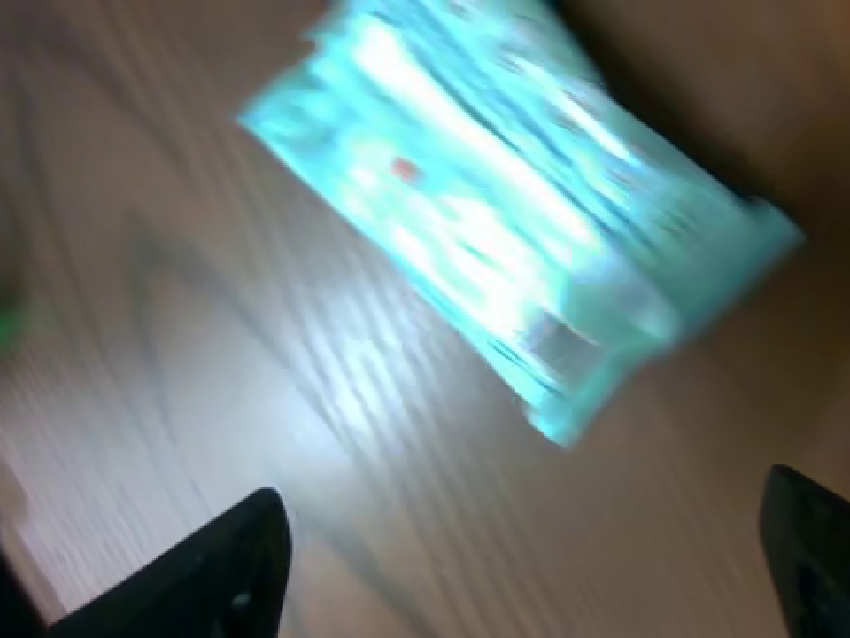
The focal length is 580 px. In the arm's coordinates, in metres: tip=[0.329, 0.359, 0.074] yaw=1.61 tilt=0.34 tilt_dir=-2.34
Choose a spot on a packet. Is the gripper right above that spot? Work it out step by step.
Packet: pixel (507, 229)
Spot straight below the gripper: (567, 404)
Offset right in the picture ≈ -0.015 m
Offset up in the picture ≈ 0.047 m
Picture right, in the arm's axes = (cos(yaw), sin(yaw)) = (cos(1.61), sin(1.61)) = (-0.039, 0.999)
Picture up, in the arm's axes = (-sin(yaw), cos(yaw)) = (-0.999, -0.039)
Move = offset right × picture right + offset up × picture up = -0.015 × (-0.039, 0.999) + 0.047 × (-0.999, -0.039) = (-0.046, -0.017) m
New position = tip + move = (0.329, 0.359) + (-0.046, -0.017) = (0.283, 0.342) m
Length of the move = √((-0.046)² + (-0.017)²) = 0.049 m
Lined up (within 0.02 m)? 0.049 ≥ 0.02, so no
